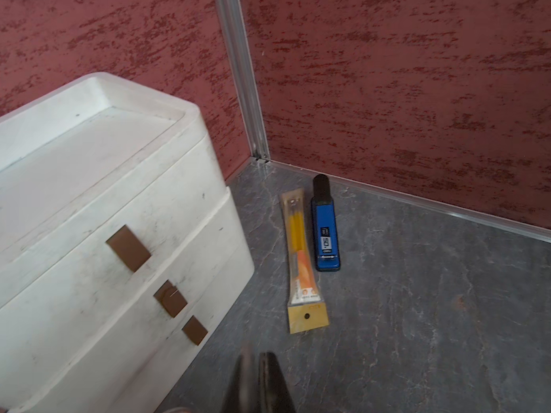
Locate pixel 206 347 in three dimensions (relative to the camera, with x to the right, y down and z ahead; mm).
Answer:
(-95, 179, 351)

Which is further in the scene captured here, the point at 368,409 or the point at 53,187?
the point at 368,409

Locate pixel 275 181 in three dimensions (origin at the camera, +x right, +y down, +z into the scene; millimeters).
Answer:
(-2, -48, 573)

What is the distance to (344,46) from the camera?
453 millimetres

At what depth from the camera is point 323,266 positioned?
0.40m

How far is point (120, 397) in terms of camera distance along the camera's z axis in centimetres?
25.5

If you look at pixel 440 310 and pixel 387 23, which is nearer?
pixel 440 310

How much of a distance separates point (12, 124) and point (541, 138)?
0.65m

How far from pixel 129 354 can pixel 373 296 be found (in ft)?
0.99

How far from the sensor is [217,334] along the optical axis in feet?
1.19

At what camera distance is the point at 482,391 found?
28.6 cm

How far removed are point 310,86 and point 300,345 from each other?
0.43 metres

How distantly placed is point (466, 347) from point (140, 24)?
58.7 centimetres

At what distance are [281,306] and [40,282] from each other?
0.917 ft

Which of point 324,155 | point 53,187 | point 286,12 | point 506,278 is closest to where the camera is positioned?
point 53,187

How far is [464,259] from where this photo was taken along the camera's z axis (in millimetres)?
389

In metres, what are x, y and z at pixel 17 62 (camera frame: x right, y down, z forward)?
(-0.294, -0.153, 0.288)

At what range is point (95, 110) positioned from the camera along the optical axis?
1.091 ft

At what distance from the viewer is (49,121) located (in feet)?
0.96

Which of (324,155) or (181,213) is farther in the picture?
(324,155)

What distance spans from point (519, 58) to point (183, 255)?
1.509 ft

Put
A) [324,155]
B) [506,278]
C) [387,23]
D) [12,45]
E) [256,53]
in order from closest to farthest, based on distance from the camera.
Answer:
[12,45] < [506,278] < [387,23] < [256,53] < [324,155]

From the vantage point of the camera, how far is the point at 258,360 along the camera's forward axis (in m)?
0.33
